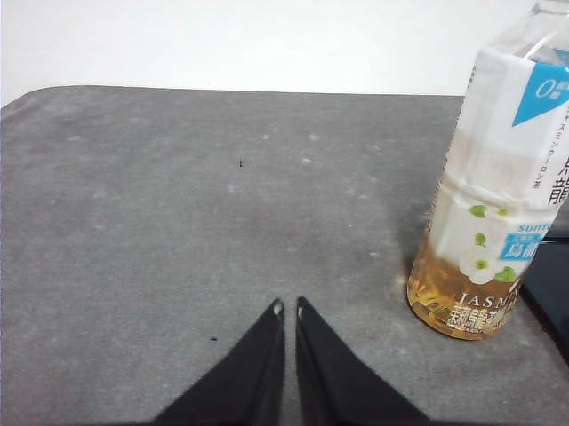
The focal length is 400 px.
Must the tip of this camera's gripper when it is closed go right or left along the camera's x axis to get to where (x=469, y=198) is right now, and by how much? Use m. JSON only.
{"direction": "right", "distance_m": 0.085}

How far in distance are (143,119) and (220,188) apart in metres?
0.229

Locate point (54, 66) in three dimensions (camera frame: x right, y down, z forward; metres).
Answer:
(-0.381, -0.238, 0.652)

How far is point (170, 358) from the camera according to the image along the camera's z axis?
24.2cm

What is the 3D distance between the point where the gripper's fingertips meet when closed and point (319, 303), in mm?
166

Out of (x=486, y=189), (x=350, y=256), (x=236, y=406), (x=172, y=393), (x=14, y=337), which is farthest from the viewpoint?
(x=350, y=256)

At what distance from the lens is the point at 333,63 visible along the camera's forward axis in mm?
672

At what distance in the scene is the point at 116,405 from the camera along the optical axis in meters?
0.217

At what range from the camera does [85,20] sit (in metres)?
0.617

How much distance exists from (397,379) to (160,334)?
5.82 inches

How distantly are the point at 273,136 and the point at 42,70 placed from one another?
0.418 meters

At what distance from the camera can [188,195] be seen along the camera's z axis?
0.398 metres

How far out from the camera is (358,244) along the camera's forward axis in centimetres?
34.5

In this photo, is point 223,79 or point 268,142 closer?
point 268,142

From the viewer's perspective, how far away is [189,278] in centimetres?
30.0

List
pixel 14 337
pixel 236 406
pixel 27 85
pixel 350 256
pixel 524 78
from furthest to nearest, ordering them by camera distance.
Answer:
1. pixel 27 85
2. pixel 350 256
3. pixel 14 337
4. pixel 524 78
5. pixel 236 406

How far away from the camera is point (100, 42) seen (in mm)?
636

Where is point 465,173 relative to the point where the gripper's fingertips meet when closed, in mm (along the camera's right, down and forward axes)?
(83, -49, 72)

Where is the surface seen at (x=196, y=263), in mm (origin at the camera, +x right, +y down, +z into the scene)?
(-75, 39, 315)

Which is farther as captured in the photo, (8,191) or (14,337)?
(8,191)

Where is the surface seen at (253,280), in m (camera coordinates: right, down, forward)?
(-0.028, 0.050, 0.301)

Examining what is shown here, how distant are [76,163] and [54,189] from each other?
0.057 m

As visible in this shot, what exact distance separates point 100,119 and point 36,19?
0.698 ft

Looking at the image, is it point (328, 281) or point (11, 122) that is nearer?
point (328, 281)

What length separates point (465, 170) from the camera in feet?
0.641

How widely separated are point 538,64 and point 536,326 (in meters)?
0.194

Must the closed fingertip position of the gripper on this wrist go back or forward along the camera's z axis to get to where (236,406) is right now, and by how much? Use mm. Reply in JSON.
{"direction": "back", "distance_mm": 53}
